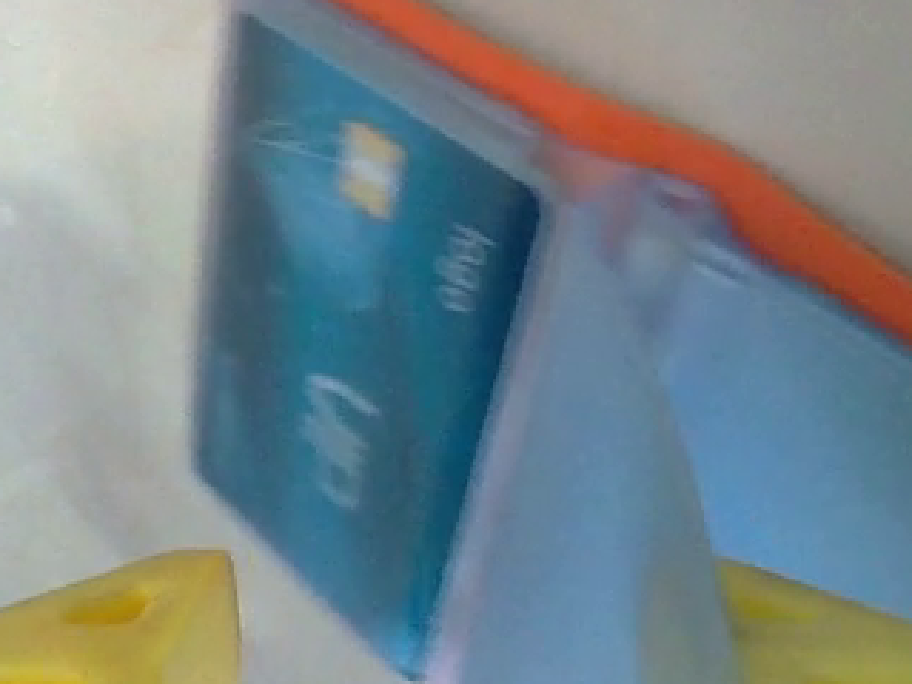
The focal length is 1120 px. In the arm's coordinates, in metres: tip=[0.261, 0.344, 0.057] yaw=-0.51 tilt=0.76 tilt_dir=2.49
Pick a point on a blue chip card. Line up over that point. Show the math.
Blue chip card: at (369, 246)
Where the gripper would land: (681, 426)
Error right in the image ~ -0.045 m
Error up in the image ~ 0.008 m
Image right, in the arm's axes = (cos(yaw), sin(yaw)) = (cos(-0.51), sin(-0.51)) = (0.873, -0.488)
Image up, in the arm's axes = (-sin(yaw), cos(yaw)) = (0.488, 0.873)
Move = error right * image right + error up * image up = -0.045 * (0.873, -0.488) + 0.008 * (0.488, 0.873) = (-0.035, 0.029) m
Goal = tip + move = (0.261, 0.344) + (-0.035, 0.029) = (0.226, 0.373) m
Distance to move = sqrt((-0.035)**2 + 0.029**2) = 0.045 m
Lined up before moving (within 0.02 m)? 0.045 >= 0.02, so no
